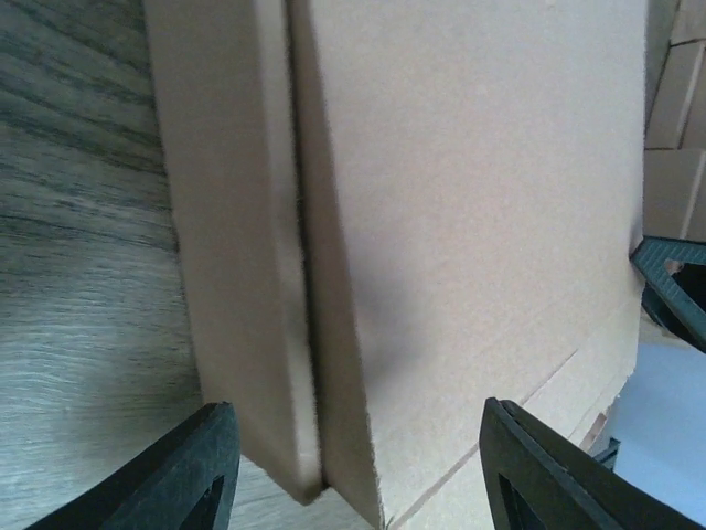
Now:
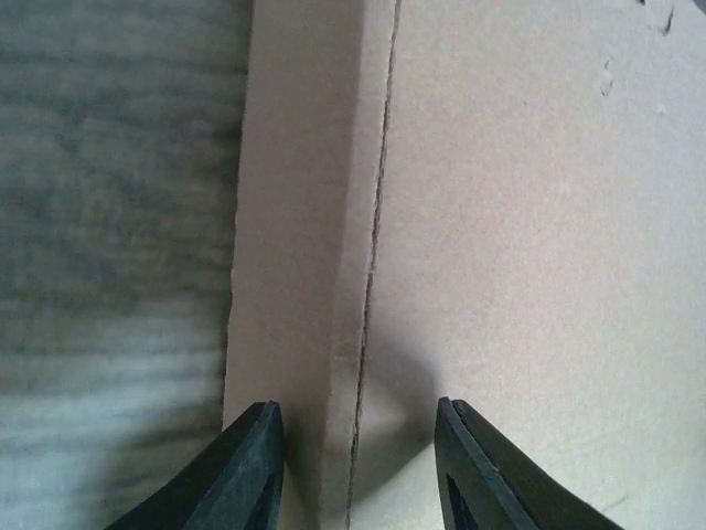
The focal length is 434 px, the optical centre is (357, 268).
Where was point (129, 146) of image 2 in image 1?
out of view
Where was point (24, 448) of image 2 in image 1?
[24, 122]
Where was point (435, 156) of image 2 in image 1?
out of view
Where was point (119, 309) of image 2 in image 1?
[132, 19]
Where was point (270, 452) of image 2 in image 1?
on the gripper
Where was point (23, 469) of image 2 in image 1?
[20, 144]
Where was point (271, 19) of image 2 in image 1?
out of view
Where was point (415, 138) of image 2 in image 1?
out of view
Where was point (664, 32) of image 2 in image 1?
out of view
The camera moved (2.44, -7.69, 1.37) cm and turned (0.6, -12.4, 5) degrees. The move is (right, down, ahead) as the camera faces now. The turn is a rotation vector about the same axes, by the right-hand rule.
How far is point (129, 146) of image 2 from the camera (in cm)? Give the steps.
Match in image 1: out of view, so can't triangulate
Depth ≈ 11.8 cm
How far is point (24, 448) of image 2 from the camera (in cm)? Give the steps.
Match in image 1: (24, 122)
Lens distortion: small
With the camera's turn undone = (24, 122) rotated by (-0.6, 12.4, -5) degrees = (145, 167)
Parallax in y = 167 - 448 = -281 px
Pixels from centre = 167 - 268 = -101 px
Depth = (focal length * move down - pixels from centre * move ahead) / parallax = (434 * (-7.69) - (-101) * 1.37) / (-281) = (-3337.46 - (-138.37)) / (-281) = -3199.09 / (-281) = 11.4 cm
